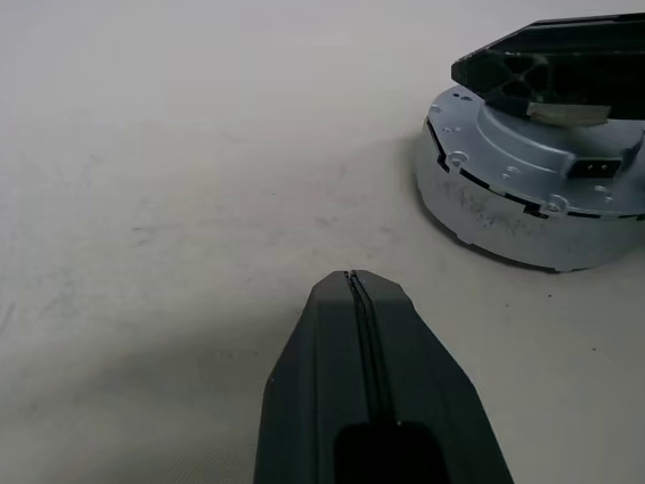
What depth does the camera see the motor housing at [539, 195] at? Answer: Around 146 millimeters.
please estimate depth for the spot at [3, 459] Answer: Around 102 millimeters.
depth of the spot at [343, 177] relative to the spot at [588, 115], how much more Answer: Around 43 millimeters.
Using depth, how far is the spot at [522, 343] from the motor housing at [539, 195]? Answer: Around 47 millimeters.
